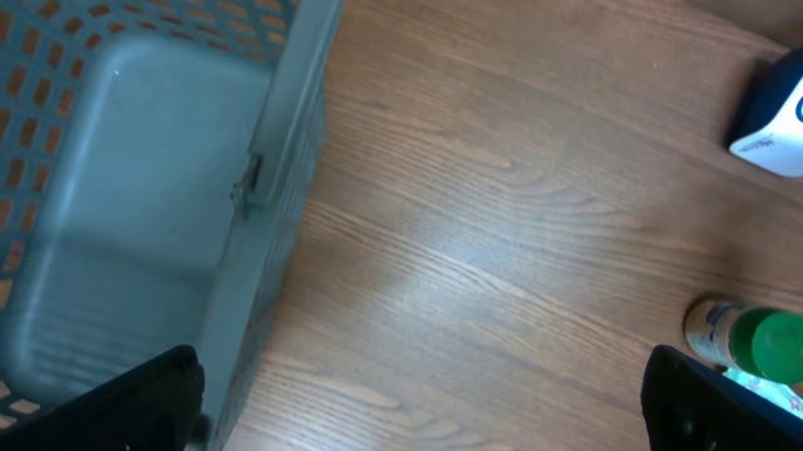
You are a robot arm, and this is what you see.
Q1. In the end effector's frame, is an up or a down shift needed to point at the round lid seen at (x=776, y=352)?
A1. It's down in the gripper's frame.

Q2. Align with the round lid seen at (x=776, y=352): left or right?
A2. Pretty sure it's right.

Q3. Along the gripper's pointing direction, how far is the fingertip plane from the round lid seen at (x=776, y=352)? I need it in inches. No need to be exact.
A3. 8 inches or so.

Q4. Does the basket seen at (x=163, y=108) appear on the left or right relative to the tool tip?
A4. I'd say left.

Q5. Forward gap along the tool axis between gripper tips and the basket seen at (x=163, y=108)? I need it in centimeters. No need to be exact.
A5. 35 centimeters more.

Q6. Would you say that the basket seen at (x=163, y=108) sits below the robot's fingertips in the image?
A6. No.

